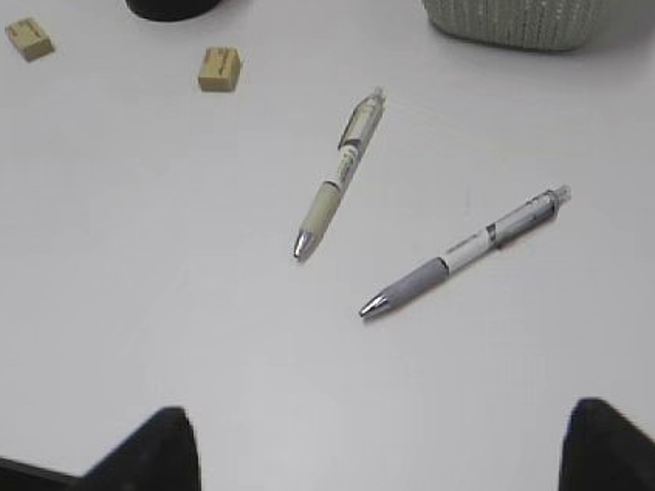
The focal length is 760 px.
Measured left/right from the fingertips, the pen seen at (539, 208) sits 0.093 meters to the right.
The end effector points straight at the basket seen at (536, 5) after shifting 0.103 meters to the right and 0.045 meters up.
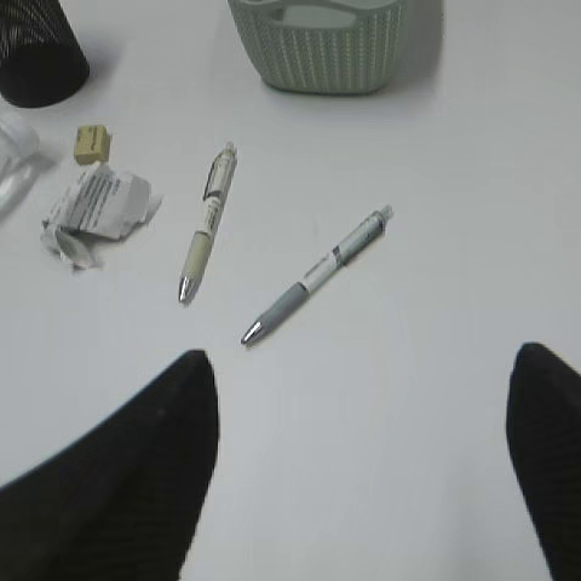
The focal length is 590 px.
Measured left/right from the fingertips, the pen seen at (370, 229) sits 0.009 meters to the right.
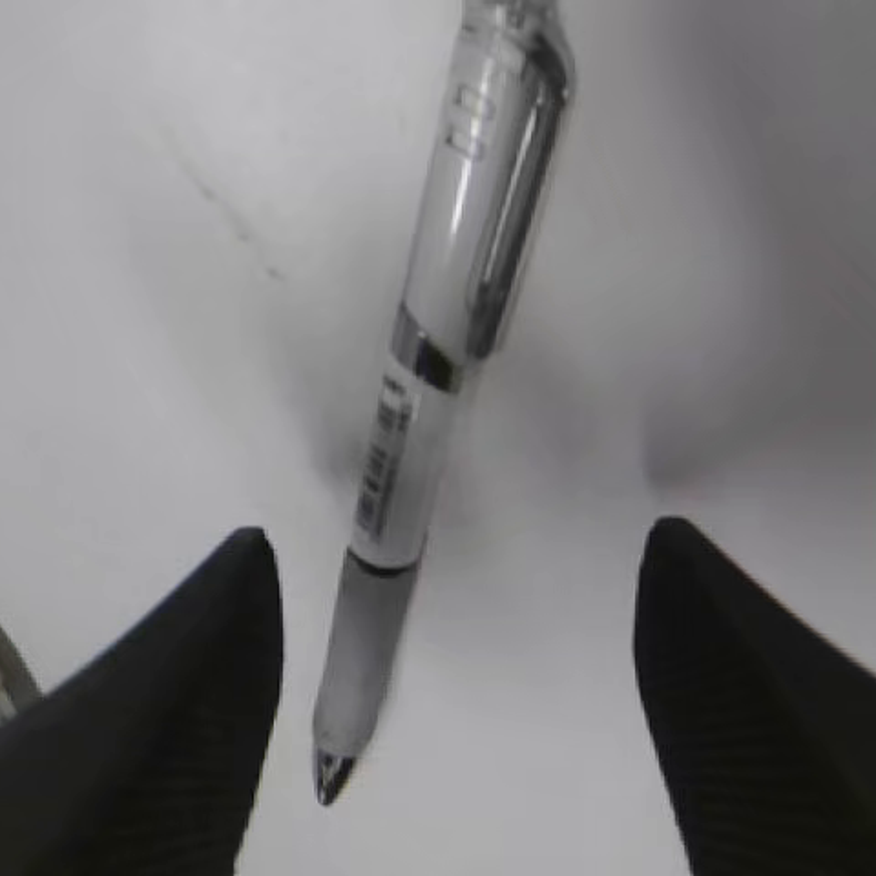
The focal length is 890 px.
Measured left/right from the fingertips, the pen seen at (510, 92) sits 0.006 meters to the right.
